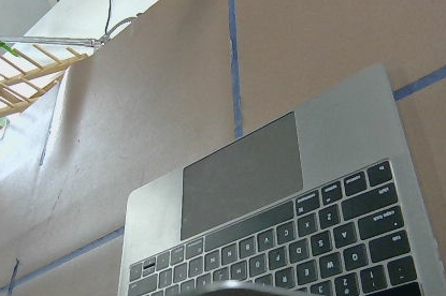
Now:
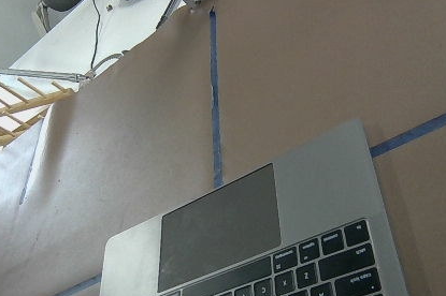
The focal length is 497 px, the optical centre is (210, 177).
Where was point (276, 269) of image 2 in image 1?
[299, 212]
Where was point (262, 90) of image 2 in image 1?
[282, 41]
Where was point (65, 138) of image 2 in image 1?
[82, 100]
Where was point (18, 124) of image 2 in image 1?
[35, 91]
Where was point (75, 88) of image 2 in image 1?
[90, 53]
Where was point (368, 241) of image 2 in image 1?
[391, 181]
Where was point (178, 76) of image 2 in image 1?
[196, 33]
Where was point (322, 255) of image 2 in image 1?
[345, 196]
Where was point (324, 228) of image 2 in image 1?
[346, 171]
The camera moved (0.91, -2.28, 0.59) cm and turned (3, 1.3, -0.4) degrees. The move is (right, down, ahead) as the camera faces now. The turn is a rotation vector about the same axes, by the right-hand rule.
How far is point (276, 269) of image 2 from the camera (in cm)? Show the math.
In image 1: (299, 212)
Lens distortion: small
With the camera's turn undone = (299, 212) rotated by (-3, -1.3, 0.4) degrees = (287, 239)
Parallax in y = 239 - 269 = -30 px
Pixels from centre = 239 - 177 = 62 px
Depth = (focal length × move down - pixels from centre × move ahead) / parallax = (497 × (-2.28) - 62 × 0.59) / (-30) = (-1133.16 - 36.58) / (-30) = -1169.74 / (-30) = 39.0 cm
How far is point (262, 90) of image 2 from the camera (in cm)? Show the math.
In image 1: (282, 41)
Lens distortion: small
With the camera's turn undone = (282, 41) rotated by (-3, -1.3, 0.4) degrees = (271, 69)
Parallax in y = 69 - 90 = -21 px
Pixels from centre = 69 - 177 = -108 px
Depth = (focal length × move down - pixels from centre × move ahead) / parallax = (497 × (-2.28) - (-108) × 0.59) / (-21) = (-1133.16 - (-63.72)) / (-21) = -1069.44 / (-21) = 50.9 cm
